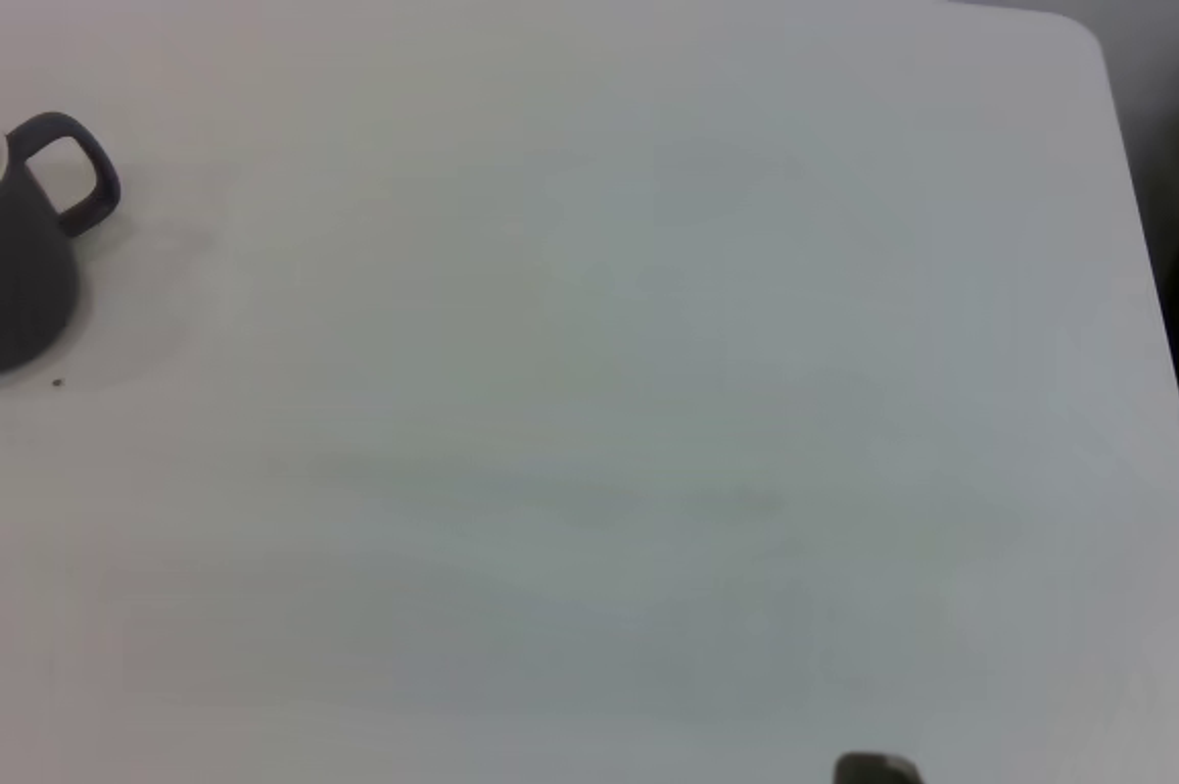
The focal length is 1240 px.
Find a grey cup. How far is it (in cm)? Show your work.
Position in the image: (31, 246)
Endpoints: (60, 113), (60, 335)
Span in pixels = 335 - 113 = 222 px
Real span ≈ 9.6 cm
Distance = focal length × real span / span in pixels = 1240 × 9.6 / 222 = 53.6 cm
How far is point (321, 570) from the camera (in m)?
0.511
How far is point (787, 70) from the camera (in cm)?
68.4
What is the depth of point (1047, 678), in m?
0.507
